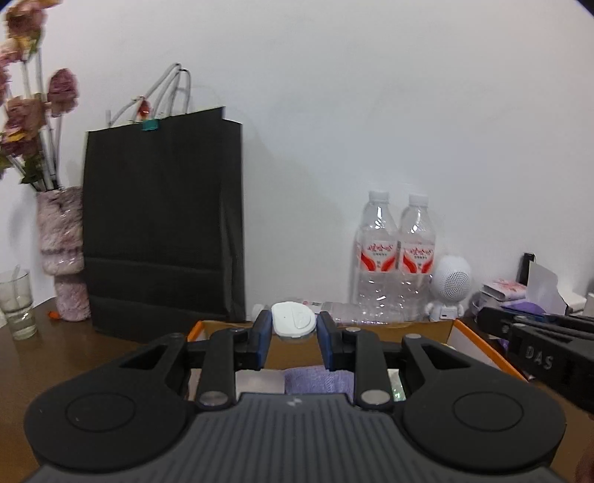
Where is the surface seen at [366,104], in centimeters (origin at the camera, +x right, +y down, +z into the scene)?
(11.7, -23.5, 39.8)

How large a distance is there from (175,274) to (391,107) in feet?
1.38

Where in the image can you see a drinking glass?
(16, 304)

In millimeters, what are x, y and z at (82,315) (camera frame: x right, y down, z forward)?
(-388, 121, 385)

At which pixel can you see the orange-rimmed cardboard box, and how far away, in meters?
(482, 343), 0.251 meters

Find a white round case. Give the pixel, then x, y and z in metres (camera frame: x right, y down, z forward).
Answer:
(293, 324), at (-0.001, 0.040, 0.144)

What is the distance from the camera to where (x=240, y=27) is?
368mm

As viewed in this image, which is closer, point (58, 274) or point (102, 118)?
point (58, 274)

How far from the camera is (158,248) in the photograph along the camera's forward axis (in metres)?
0.34

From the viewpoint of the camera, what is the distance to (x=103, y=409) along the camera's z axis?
0.04 metres

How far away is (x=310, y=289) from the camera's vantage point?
0.47 metres

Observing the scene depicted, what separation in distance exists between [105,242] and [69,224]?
0.320 feet

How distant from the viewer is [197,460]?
0.04m

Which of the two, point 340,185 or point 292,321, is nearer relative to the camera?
point 292,321

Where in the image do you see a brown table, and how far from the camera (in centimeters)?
[74,357], 28.5 centimeters

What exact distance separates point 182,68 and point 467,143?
1.735 ft

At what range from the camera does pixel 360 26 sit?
36.3 centimetres

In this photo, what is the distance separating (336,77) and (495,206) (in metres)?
0.38

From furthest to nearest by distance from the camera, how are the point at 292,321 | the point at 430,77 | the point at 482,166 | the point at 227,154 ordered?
the point at 482,166, the point at 430,77, the point at 227,154, the point at 292,321

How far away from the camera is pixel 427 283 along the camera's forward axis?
40.6cm

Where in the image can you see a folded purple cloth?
(319, 379)

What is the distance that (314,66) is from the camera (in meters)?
0.39

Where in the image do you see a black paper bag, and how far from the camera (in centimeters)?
[163,223], 33.1 centimeters
